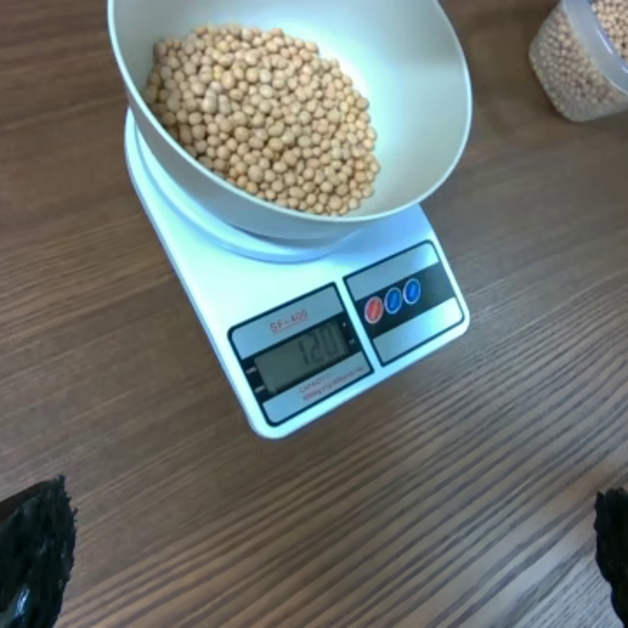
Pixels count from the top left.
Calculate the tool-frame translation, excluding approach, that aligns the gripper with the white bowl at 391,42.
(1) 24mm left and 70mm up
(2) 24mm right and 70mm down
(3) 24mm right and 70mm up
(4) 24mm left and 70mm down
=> (3) 24mm right and 70mm up
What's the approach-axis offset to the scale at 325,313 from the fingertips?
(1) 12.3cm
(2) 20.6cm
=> (2) 20.6cm
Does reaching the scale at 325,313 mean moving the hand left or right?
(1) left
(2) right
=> (1) left
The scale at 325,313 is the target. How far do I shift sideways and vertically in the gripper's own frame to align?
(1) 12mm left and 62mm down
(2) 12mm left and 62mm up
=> (1) 12mm left and 62mm down
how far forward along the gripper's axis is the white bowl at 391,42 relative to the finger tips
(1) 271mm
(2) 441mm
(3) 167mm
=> (1) 271mm
